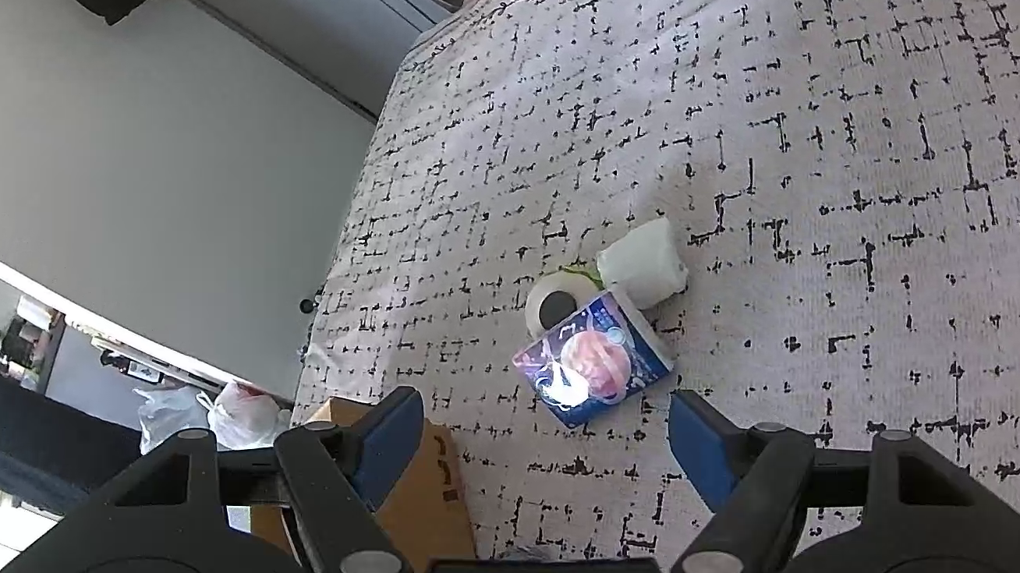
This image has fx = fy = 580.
The width across the white tissue at x=645, y=267 works out to forty millimetres.
The picture puts the white tissue at x=645, y=267 at a depth of two hundred ninety-six millimetres.
